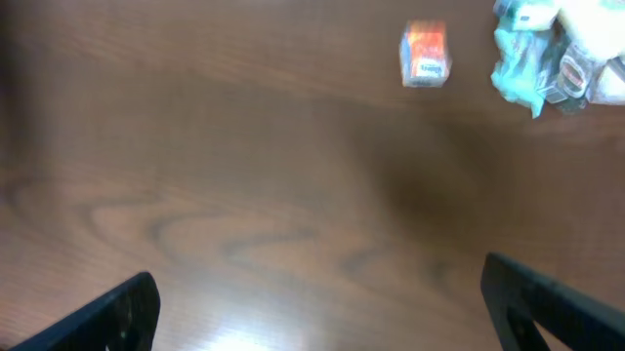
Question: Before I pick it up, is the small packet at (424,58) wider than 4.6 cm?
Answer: Yes

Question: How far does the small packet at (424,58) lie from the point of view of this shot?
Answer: About 41.0 cm

